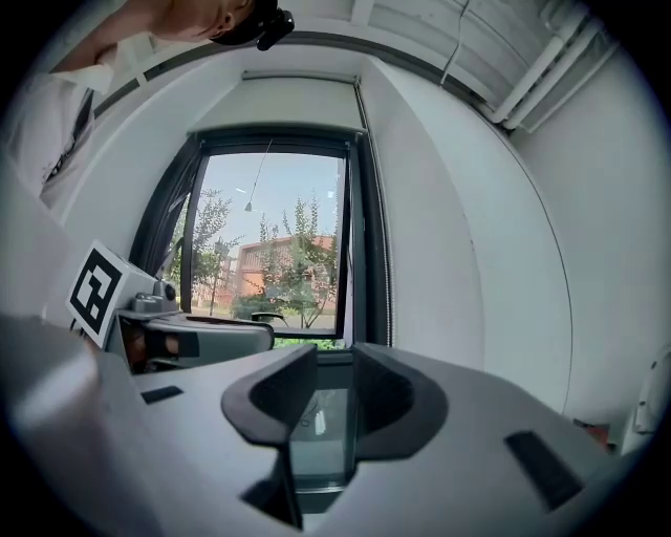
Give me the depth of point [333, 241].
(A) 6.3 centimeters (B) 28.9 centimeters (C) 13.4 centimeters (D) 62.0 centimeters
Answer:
D
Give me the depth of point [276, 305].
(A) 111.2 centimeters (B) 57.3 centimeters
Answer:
B
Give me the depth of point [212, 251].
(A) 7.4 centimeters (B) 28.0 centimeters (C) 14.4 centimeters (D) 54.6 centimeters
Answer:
D
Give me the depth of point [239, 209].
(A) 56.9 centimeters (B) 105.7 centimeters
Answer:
A
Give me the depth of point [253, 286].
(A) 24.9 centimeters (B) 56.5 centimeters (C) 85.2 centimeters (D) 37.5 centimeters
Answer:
B
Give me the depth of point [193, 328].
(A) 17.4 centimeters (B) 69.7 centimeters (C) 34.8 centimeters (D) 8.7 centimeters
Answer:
D
